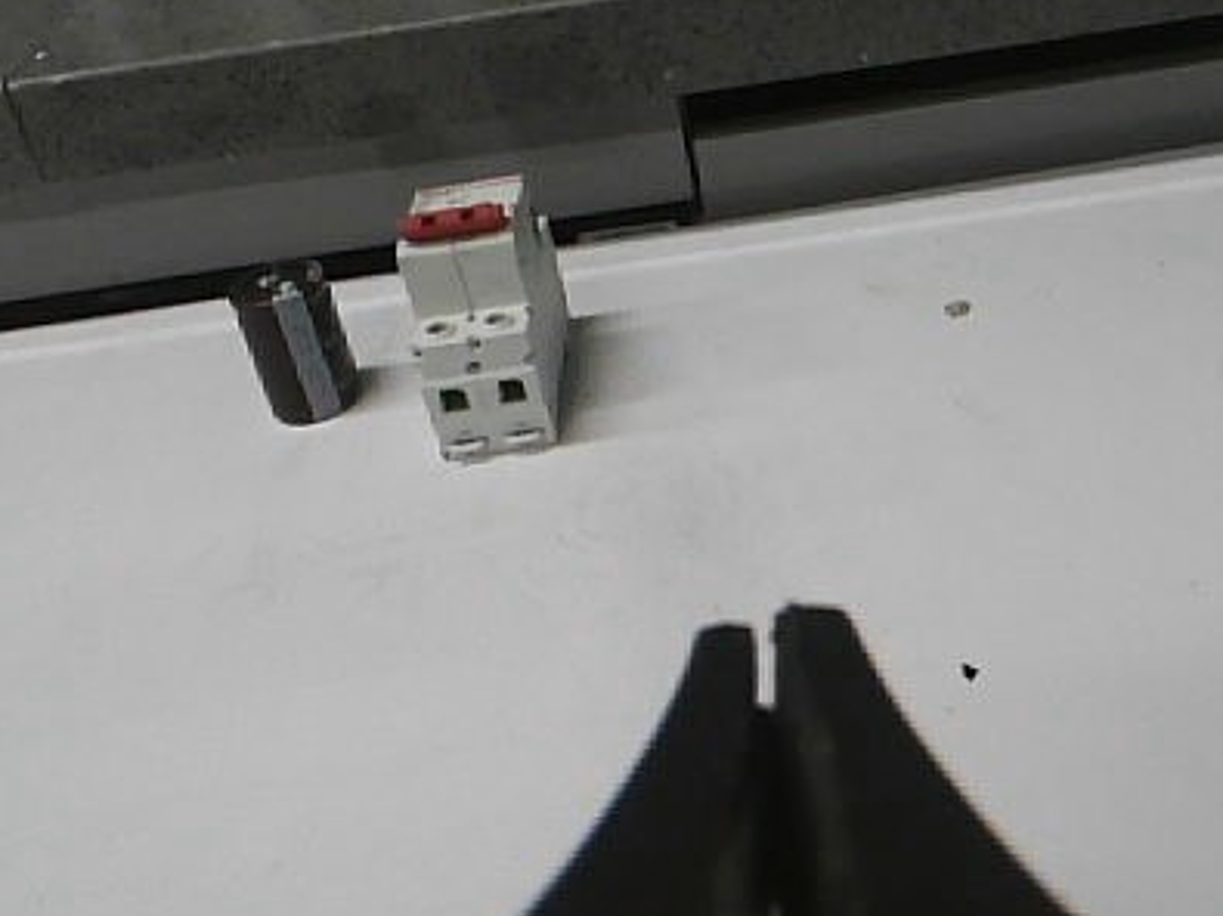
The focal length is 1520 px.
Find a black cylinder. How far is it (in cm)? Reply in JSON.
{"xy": [289, 323], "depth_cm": 48.1}
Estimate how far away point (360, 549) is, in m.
0.436
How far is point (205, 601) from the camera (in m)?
0.425
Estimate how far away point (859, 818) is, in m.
0.084
